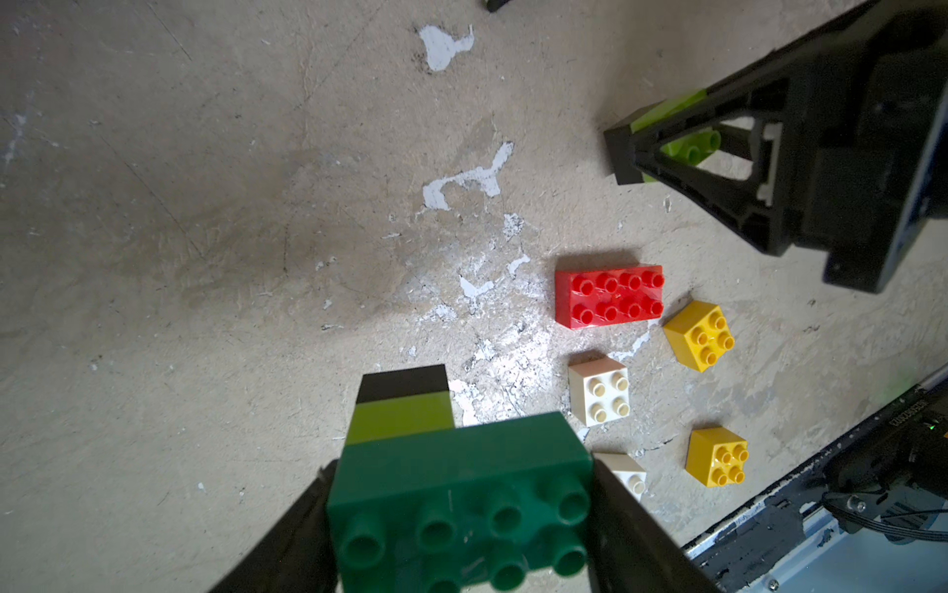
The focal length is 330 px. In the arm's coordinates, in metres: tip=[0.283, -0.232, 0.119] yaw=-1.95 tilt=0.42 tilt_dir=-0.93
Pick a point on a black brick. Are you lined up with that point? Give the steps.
Black brick: at (403, 384)
Spot straight below the gripper: (470, 479)
Error right in the image ≈ -0.017 m
Error up in the image ≈ 0.017 m
Image right, in the arm's axes = (cos(yaw), sin(yaw)) = (cos(-1.95), sin(-1.95)) = (-0.370, -0.929)
Image up, in the arm's axes = (-sin(yaw), cos(yaw)) = (0.929, -0.370)
Move = error right × image right + error up × image up = -0.017 × (-0.370, -0.929) + 0.017 × (0.929, -0.370) = (0.022, 0.010) m
Goal = tip + move = (0.283, -0.232) + (0.022, 0.010) = (0.305, -0.222) m
Length of the move = √(0.022² + 0.010²) = 0.024 m
Lined up (within 0.02 m)? 0.024 ≥ 0.02, so no
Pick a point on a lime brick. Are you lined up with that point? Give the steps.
Lime brick: at (400, 424)
Spot straight below the gripper: (470, 479)
Error right in the image ≈ -0.019 m
Error up in the image ≈ 0.014 m
Image right, in the arm's axes = (cos(yaw), sin(yaw)) = (cos(-1.95), sin(-1.95)) = (-0.370, -0.929)
Image up, in the arm's axes = (-sin(yaw), cos(yaw)) = (0.929, -0.370)
Move = error right × image right + error up × image up = -0.019 × (-0.370, -0.929) + 0.014 × (0.929, -0.370) = (0.020, 0.012) m
Goal = tip + move = (0.283, -0.232) + (0.020, 0.012) = (0.303, -0.220) m
Length of the move = √(0.020² + 0.012²) = 0.023 m
Lined up (within 0.02 m)? 0.023 ≥ 0.02, so no
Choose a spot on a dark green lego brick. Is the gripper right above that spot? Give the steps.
Dark green lego brick: at (457, 462)
Spot straight below the gripper: (470, 479)
Error right in the image ≈ -0.005 m
Error up in the image ≈ 0.013 m
Image right, in the arm's axes = (cos(yaw), sin(yaw)) = (cos(-1.95), sin(-1.95)) = (-0.370, -0.929)
Image up, in the arm's axes = (-sin(yaw), cos(yaw)) = (0.929, -0.370)
Move = error right × image right + error up × image up = -0.005 × (-0.370, -0.929) + 0.013 × (0.929, -0.370) = (0.014, 0.000) m
Goal = tip + move = (0.283, -0.232) + (0.014, 0.000) = (0.297, -0.232) m
Length of the move = √(0.014² + 0.000²) = 0.014 m
Lined up (within 0.02 m)? 0.014 < 0.02, so yes
